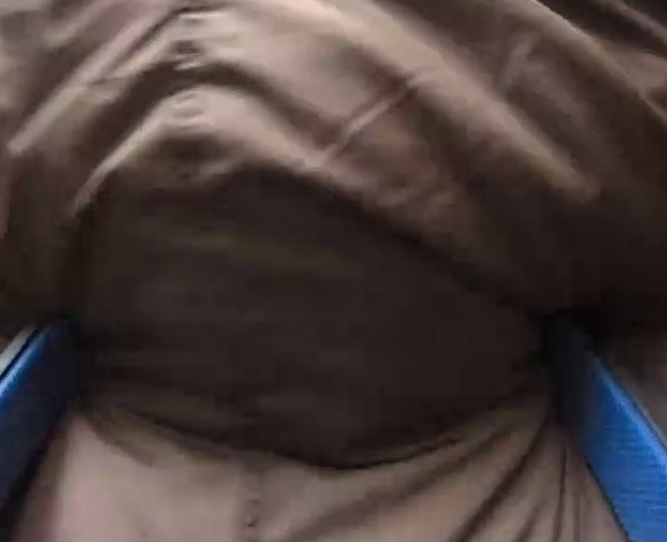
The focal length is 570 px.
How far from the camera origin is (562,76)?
84mm

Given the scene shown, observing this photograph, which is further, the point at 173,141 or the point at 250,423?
the point at 250,423

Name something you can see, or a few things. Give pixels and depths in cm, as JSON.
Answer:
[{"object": "folded brown coat", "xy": [303, 83], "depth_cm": 8.2}]

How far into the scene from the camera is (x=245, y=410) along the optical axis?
0.101m

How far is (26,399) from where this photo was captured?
0.091 meters

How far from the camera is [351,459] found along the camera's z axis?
103mm

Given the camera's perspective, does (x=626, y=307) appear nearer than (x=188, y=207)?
No

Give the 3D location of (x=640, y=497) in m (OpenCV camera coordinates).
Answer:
(0.049, 0.039, 0.077)

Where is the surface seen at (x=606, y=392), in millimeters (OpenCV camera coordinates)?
(48, 23, 91)

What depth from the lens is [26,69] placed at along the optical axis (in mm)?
86

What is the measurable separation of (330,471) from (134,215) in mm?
58

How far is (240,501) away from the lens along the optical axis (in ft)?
0.317

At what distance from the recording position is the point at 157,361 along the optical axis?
0.101 m

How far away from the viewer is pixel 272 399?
0.329 feet

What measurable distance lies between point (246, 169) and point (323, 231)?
15 millimetres

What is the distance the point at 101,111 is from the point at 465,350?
0.076 metres

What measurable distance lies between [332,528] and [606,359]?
58 mm
